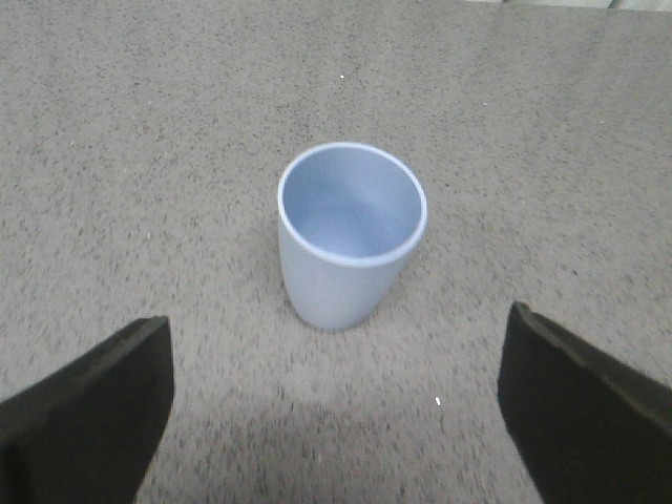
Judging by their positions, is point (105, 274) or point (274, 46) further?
point (274, 46)

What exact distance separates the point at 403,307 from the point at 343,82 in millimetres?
231

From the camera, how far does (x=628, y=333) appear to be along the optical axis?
0.36 metres

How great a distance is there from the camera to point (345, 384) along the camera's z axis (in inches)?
12.38

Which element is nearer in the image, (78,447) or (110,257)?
(78,447)

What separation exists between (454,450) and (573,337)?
23.7cm

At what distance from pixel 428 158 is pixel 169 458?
294 millimetres

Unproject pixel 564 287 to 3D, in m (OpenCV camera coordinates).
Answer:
(0.165, 0.042, 0.376)

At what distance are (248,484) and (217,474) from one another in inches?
0.68

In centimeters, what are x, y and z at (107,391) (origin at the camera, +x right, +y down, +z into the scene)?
(-3.6, 2.6, 8.2)

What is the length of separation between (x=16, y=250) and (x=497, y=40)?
48.2 cm

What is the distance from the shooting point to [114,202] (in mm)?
369

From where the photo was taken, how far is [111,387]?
0.271ft

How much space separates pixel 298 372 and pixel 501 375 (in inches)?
8.81

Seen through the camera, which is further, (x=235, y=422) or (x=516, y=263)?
(x=516, y=263)

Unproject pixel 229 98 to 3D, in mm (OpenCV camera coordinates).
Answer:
(-93, -113, 446)

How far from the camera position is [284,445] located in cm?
29.0

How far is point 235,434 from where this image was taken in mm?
290

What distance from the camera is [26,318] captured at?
312 millimetres

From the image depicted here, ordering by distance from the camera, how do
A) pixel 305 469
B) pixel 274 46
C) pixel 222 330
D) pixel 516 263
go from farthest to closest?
pixel 274 46 → pixel 516 263 → pixel 222 330 → pixel 305 469

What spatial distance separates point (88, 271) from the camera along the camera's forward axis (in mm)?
335

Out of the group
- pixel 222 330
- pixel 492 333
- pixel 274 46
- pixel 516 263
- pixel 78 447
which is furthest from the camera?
pixel 274 46

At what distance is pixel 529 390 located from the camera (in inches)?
3.78
